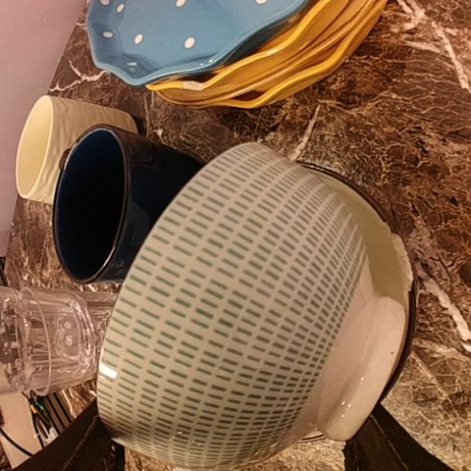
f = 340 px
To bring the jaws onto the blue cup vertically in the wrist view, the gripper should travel 44 millimeters up.
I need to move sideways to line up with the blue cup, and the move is 48 millimeters to the left.
